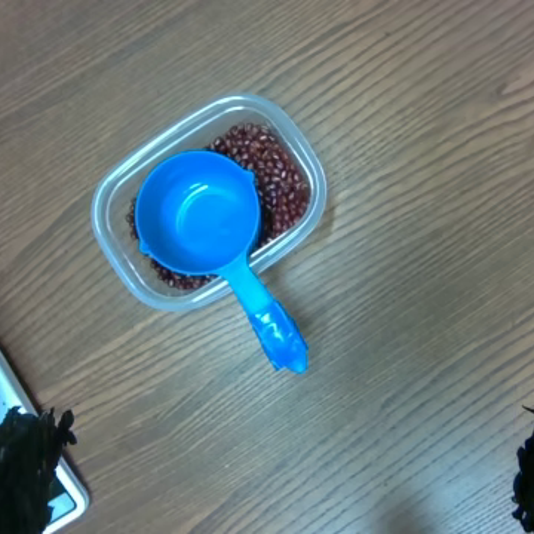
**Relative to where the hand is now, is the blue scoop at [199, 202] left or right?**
left

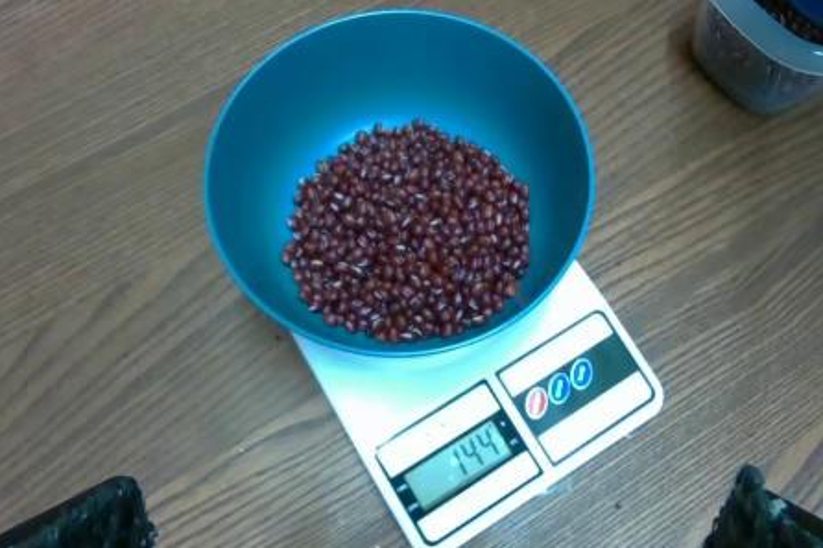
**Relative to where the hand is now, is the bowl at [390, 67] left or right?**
left

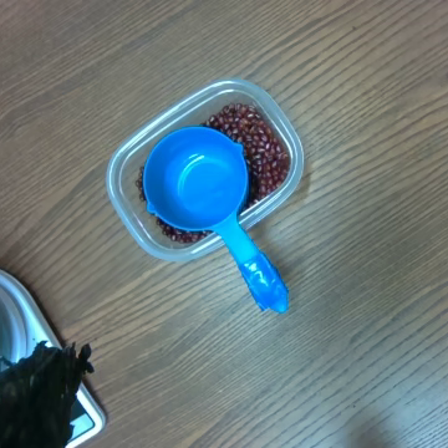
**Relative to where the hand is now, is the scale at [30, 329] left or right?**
left

